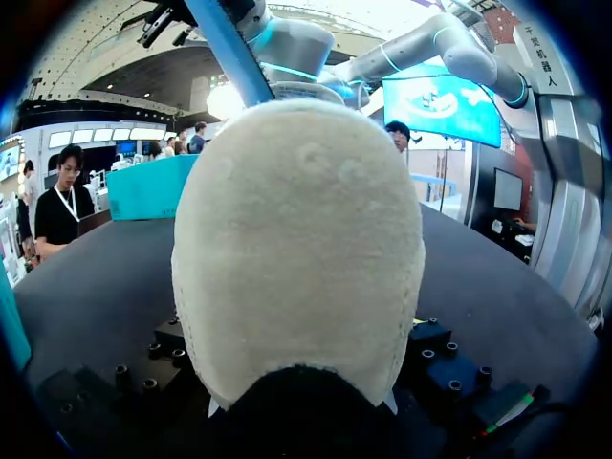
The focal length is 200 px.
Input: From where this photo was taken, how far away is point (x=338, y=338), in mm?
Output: It's 44 millimeters away.
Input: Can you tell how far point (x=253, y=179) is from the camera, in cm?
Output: About 4.2 centimeters.
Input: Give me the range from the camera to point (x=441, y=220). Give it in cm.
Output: 40.0 centimeters from the camera.
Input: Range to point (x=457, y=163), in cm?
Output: It's 215.4 centimeters away.
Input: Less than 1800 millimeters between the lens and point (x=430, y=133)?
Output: yes
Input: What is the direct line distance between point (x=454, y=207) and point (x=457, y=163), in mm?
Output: The distance is about 1236 millimeters.
